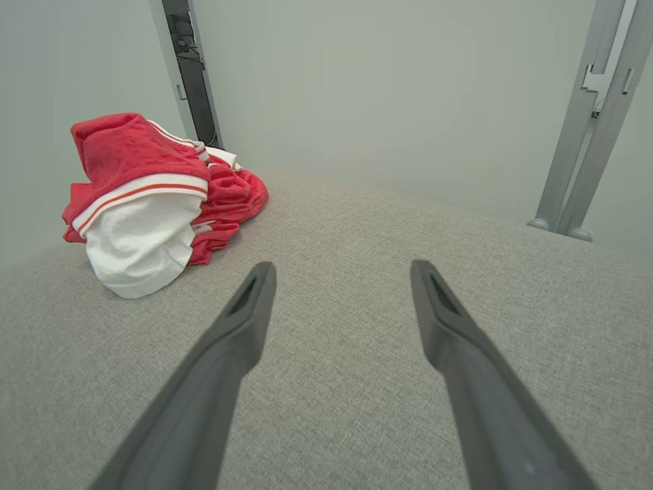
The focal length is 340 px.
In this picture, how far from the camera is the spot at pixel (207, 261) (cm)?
About 32.6 centimeters from the camera.
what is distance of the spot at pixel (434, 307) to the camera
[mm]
Somewhere near 87 millimeters.
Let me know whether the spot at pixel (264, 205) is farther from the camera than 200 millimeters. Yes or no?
yes
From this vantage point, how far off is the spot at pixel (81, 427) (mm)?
It's roughly 209 millimeters from the lens.
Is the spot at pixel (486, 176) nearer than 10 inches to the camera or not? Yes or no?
no
